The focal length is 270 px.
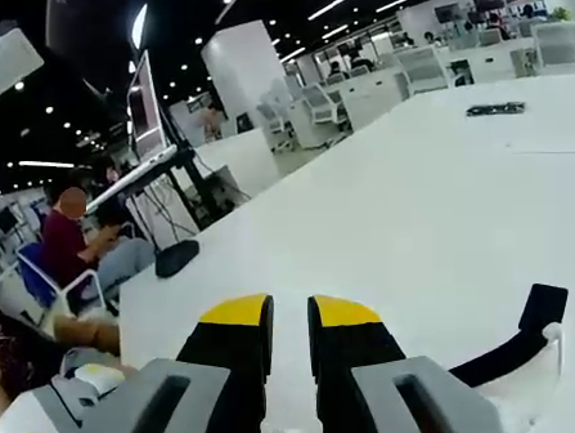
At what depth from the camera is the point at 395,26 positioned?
3758 mm

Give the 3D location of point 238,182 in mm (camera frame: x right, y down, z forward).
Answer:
(-383, -263, 2096)

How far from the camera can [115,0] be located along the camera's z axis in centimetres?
37.5

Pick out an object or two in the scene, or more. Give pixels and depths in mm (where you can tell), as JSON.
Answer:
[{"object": "black Velcro strap", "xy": [517, 347]}, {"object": "desk", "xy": [459, 208], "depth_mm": 280}]

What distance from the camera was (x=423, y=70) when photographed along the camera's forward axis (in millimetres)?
1867

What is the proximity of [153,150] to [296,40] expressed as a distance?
4930 mm

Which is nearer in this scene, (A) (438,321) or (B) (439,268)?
(A) (438,321)

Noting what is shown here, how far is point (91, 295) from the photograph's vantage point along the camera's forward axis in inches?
50.47

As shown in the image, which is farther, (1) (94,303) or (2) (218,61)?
(2) (218,61)

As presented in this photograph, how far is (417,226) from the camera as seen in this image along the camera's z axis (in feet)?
0.967

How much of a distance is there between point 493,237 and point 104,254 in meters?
1.889

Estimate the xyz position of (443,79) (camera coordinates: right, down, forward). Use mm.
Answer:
(1303, -1091, 1773)

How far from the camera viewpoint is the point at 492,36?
6.910 feet

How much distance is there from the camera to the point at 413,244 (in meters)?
0.273

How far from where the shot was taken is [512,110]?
16.09 inches

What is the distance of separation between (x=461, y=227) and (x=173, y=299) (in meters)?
0.390

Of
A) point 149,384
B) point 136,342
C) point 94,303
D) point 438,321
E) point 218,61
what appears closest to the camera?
point 149,384

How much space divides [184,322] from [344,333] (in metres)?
0.283
